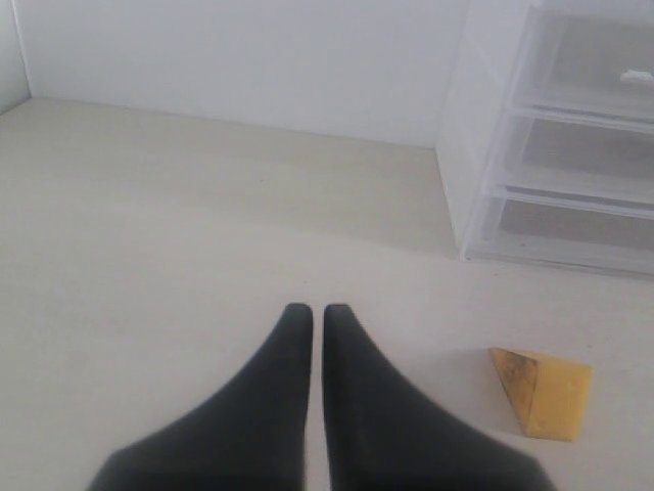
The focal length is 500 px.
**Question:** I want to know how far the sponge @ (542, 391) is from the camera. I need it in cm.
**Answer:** 30.9 cm.

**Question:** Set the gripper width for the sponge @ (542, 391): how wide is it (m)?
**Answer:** 0.052 m.

